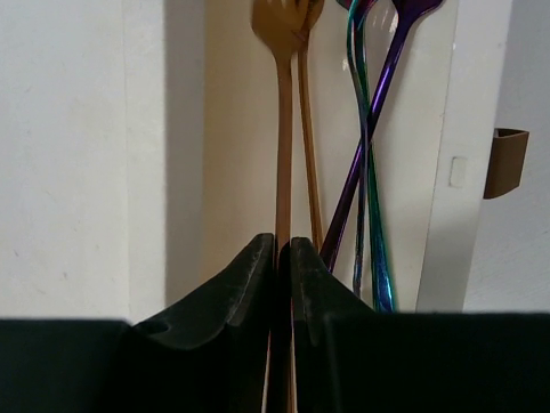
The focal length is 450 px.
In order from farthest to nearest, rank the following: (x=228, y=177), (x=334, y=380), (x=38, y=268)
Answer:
(x=38, y=268), (x=228, y=177), (x=334, y=380)

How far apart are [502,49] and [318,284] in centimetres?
7.8

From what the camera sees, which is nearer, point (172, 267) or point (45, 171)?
point (172, 267)

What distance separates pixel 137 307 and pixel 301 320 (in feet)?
0.344

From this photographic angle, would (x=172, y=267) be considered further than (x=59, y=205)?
No

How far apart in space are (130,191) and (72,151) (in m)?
0.042

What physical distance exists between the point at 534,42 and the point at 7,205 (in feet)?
1.083

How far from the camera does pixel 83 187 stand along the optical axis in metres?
0.180

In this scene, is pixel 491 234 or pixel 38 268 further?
pixel 491 234

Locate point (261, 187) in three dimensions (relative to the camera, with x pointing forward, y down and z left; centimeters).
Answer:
(20.0, -0.9, 0.6)

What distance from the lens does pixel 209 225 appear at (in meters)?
0.181

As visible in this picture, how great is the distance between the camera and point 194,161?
162mm

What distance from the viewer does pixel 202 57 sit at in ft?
0.510

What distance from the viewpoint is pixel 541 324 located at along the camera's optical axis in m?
0.033

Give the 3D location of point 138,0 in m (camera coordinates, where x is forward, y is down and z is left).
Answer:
(0.136, -0.063, 0.041)

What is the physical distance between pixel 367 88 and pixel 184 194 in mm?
91

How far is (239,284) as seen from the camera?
3.92 inches

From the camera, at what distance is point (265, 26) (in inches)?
6.84

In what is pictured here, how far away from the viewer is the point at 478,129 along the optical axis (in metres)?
0.119

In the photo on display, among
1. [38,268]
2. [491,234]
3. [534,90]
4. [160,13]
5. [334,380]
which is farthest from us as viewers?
[491,234]

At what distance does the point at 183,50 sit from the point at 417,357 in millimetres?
138

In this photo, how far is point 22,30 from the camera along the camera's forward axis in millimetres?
176

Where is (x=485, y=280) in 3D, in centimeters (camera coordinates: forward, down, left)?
(34.3, 5.8, -16.6)
